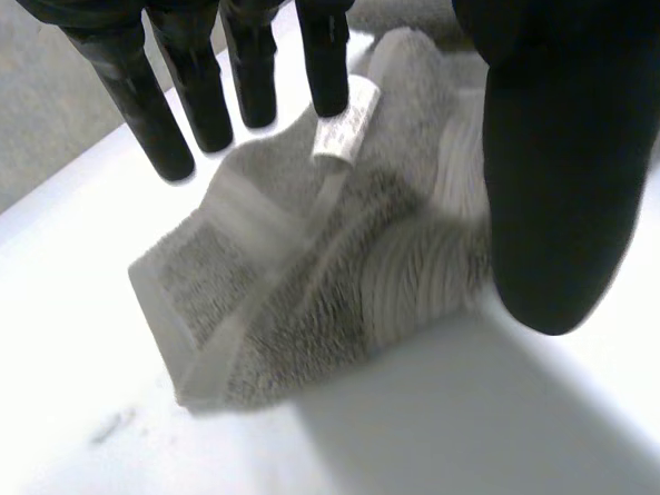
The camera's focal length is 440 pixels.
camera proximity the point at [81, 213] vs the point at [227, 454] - The point at [227, 454]
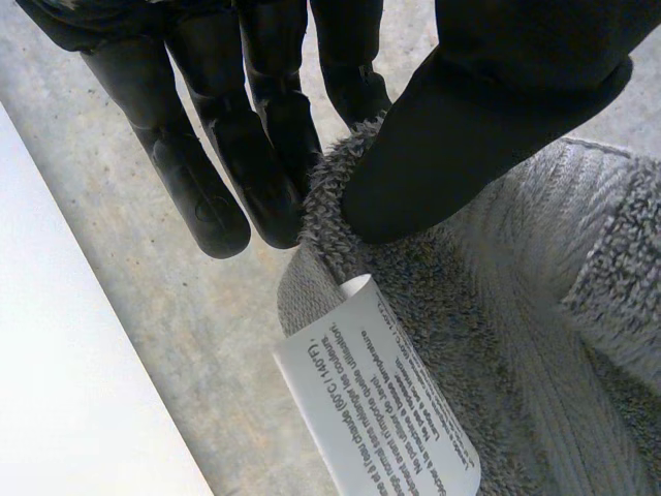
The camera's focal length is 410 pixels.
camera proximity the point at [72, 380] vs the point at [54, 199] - The point at [72, 380]
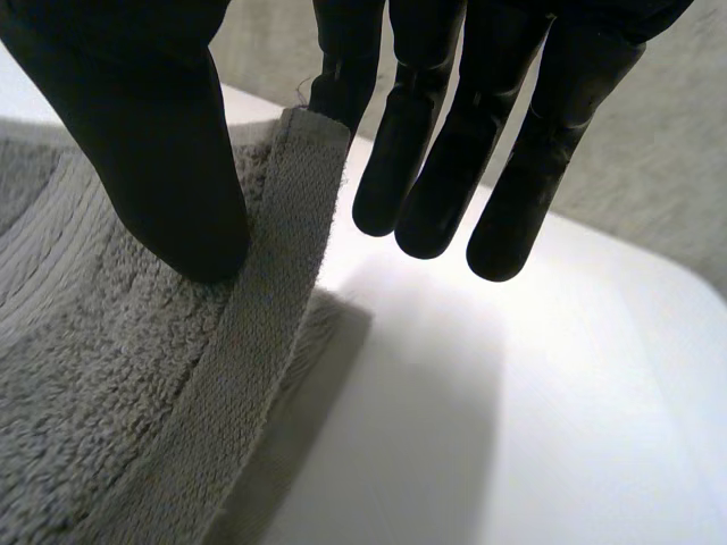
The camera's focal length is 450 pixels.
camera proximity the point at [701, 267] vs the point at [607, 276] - The point at [607, 276]
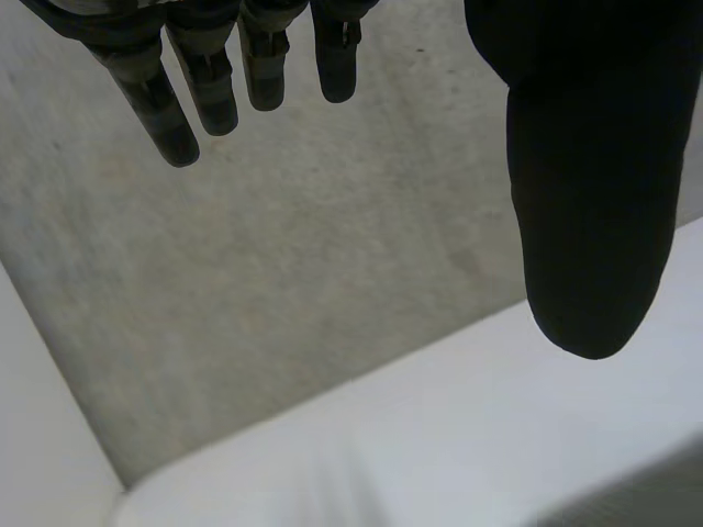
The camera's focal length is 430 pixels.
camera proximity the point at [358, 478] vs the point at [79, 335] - The point at [358, 478]
